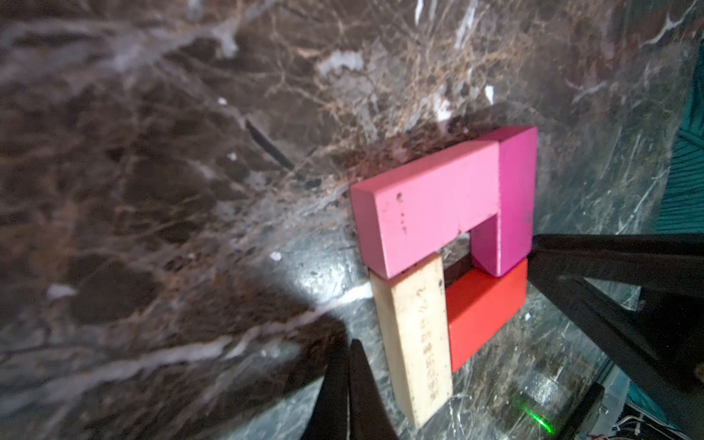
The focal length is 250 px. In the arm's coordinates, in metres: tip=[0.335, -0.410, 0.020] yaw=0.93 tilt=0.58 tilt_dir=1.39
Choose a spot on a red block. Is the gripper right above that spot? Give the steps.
Red block: at (482, 298)
Where the gripper would land: (342, 349)
Error right in the picture ≈ 0.065 m
Error up in the picture ≈ 0.010 m
Picture right, in the arm's axes = (cos(yaw), sin(yaw)) = (cos(0.93), sin(0.93)) = (0.598, 0.802)
Picture up, in the arm's axes = (-sin(yaw), cos(yaw)) = (-0.802, 0.598)
Move = error right × picture right + error up × picture up = 0.065 × (0.598, 0.802) + 0.010 × (-0.802, 0.598) = (0.031, 0.058) m
New position = tip + move = (0.335, -0.410) + (0.031, 0.058) = (0.366, -0.352) m
Length of the move = √(0.031² + 0.058²) = 0.066 m
Lined up (within 0.02 m)? 0.066 ≥ 0.02, so no
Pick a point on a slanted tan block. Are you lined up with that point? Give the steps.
Slanted tan block: at (409, 298)
Where the gripper would land: (342, 349)
Error right in the picture ≈ 0.019 m
Error up in the picture ≈ 0.023 m
Picture right, in the arm's axes = (cos(yaw), sin(yaw)) = (cos(0.93), sin(0.93)) = (0.598, 0.802)
Picture up, in the arm's axes = (-sin(yaw), cos(yaw)) = (-0.802, 0.598)
Move = error right × picture right + error up × picture up = 0.019 × (0.598, 0.802) + 0.023 × (-0.802, 0.598) = (-0.007, 0.029) m
New position = tip + move = (0.335, -0.410) + (-0.007, 0.029) = (0.328, -0.381) m
Length of the move = √((-0.007)² + 0.029²) = 0.030 m
Lined up (within 0.02 m)? 0.030 ≥ 0.02, so no
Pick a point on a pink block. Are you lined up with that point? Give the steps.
Pink block: at (424, 202)
Where the gripper would land: (342, 349)
Error right in the picture ≈ 0.022 m
Error up in the picture ≈ 0.056 m
Picture right, in the arm's axes = (cos(yaw), sin(yaw)) = (cos(0.93), sin(0.93)) = (0.598, 0.802)
Picture up, in the arm's axes = (-sin(yaw), cos(yaw)) = (-0.802, 0.598)
Move = error right × picture right + error up × picture up = 0.022 × (0.598, 0.802) + 0.056 × (-0.802, 0.598) = (-0.032, 0.051) m
New position = tip + move = (0.335, -0.410) + (-0.032, 0.051) = (0.303, -0.359) m
Length of the move = √((-0.032)² + 0.051²) = 0.060 m
Lined up (within 0.02 m)? 0.060 ≥ 0.02, so no
